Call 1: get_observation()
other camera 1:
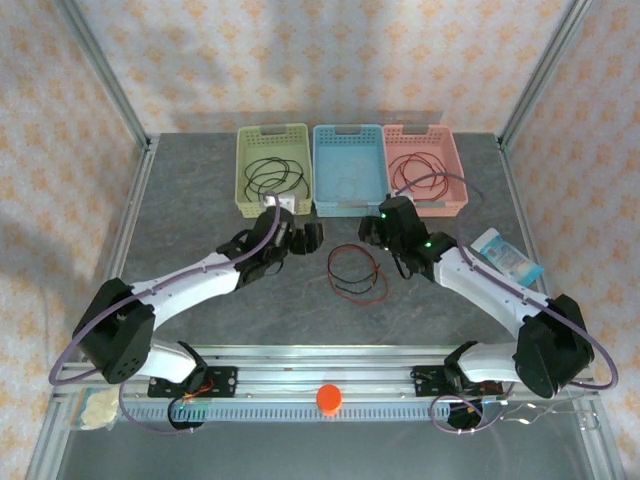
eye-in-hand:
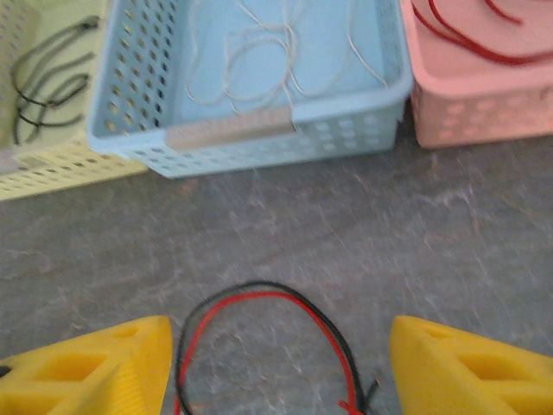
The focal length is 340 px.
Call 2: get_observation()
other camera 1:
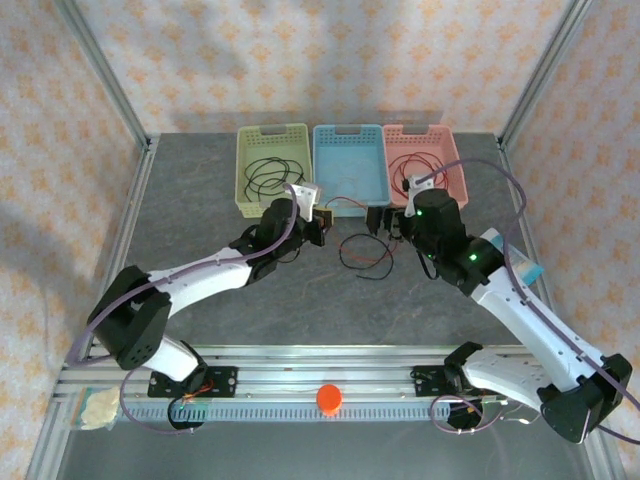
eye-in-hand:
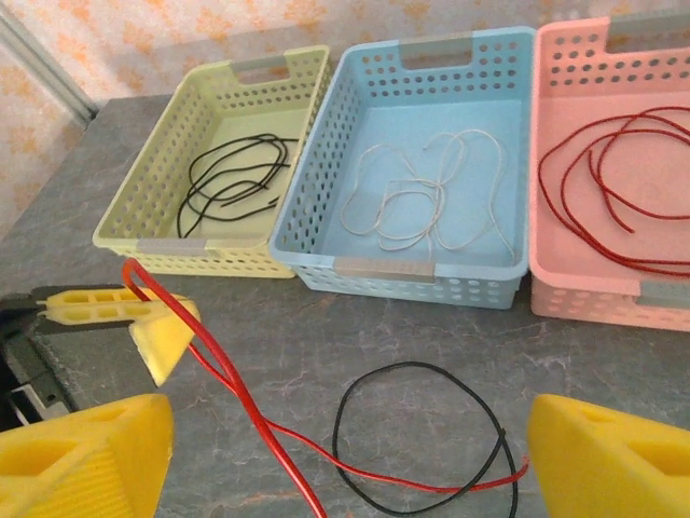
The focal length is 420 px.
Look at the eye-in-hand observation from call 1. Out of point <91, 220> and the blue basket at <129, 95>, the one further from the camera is point <91, 220>.
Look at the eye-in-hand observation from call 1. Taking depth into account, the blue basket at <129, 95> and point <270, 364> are 8.9 inches apart.
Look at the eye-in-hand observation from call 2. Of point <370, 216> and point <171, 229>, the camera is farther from point <171, 229>.
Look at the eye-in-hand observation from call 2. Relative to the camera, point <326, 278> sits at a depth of 15.2 inches.
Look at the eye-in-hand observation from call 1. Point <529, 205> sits 8.3 inches from the camera.
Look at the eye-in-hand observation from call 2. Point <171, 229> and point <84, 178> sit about 9.6 inches from each other.
